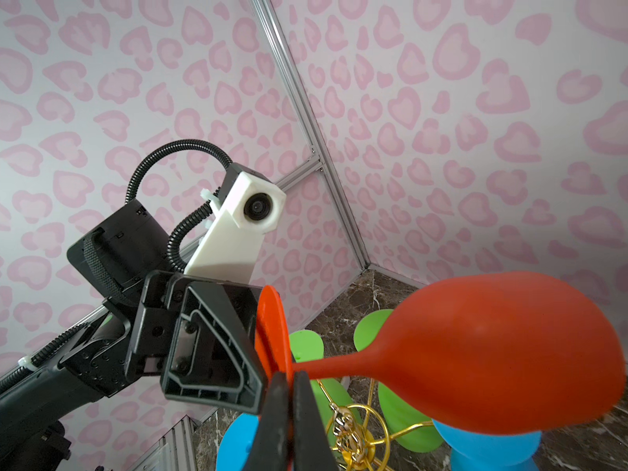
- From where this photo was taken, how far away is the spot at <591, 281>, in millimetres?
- Around 469 mm.
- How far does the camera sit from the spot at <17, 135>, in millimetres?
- 459 mm from the camera.
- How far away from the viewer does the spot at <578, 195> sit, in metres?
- That's 0.420 m.
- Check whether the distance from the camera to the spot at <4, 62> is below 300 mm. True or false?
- false
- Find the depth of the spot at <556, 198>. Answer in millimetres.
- About 443 mm from the camera.
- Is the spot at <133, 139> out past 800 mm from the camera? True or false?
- false
